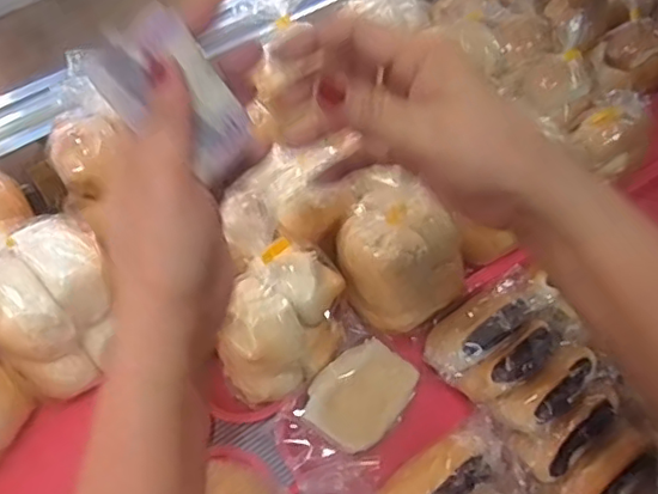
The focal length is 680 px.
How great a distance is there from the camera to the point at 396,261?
548mm

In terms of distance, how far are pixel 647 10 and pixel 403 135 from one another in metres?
0.59

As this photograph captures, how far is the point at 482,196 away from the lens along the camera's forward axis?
315 mm

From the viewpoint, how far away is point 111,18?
0.73 m

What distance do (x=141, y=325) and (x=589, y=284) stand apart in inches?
8.13

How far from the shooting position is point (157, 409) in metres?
0.28

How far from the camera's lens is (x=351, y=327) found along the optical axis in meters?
0.60

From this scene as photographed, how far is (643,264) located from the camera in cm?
31.0

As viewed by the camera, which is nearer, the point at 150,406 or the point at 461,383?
the point at 150,406

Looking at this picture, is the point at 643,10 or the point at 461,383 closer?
the point at 461,383

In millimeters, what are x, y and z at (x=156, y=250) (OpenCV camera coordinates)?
(-70, 2, 275)

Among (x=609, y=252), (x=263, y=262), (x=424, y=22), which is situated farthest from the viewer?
(x=424, y=22)

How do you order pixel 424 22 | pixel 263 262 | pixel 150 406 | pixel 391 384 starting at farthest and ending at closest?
1. pixel 424 22
2. pixel 391 384
3. pixel 263 262
4. pixel 150 406

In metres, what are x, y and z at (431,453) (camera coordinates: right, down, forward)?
(0.083, 0.169, 0.538)

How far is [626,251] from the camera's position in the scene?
310 mm

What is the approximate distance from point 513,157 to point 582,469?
361 mm

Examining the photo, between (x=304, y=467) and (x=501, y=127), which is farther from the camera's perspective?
(x=304, y=467)

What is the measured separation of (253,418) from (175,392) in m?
0.32

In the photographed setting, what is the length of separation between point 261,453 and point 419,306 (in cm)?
19.0

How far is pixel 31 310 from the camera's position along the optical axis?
511 millimetres

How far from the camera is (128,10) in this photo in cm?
73.4

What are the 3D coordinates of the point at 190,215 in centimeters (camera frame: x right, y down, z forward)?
(-5.7, -1.2, 28.1)

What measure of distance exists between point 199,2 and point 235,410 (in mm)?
473
